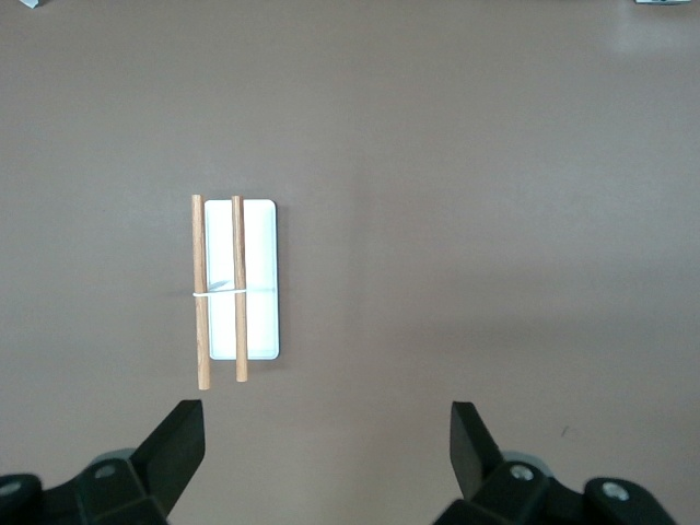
<question>What's the depth to pixel x=1, y=241?
(A) 31.1 centimetres
(B) 63.8 centimetres
(C) 15.2 centimetres
(D) 130.7 centimetres</question>
<answer>B</answer>
<question>Give the depth of pixel x=244, y=362 relative to the camera.
(A) 230.0 centimetres
(B) 112.9 centimetres
(C) 55.4 centimetres
(D) 27.2 centimetres</question>
<answer>C</answer>
<question>Looking at this photo, what's the depth of pixel x=537, y=190?
(A) 127.0 centimetres
(B) 63.5 centimetres</question>
<answer>B</answer>
<question>How far away from the viewer does pixel x=667, y=502 sit?
(A) 66.7 centimetres
(B) 33.5 centimetres
(C) 132.8 centimetres
(D) 16.8 centimetres</question>
<answer>A</answer>
